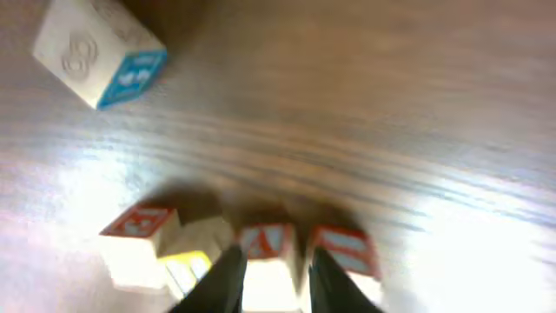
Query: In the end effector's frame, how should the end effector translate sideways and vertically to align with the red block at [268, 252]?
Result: left 0.3 centimeters and down 2.1 centimeters
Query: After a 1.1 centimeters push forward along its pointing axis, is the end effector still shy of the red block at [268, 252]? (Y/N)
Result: Y
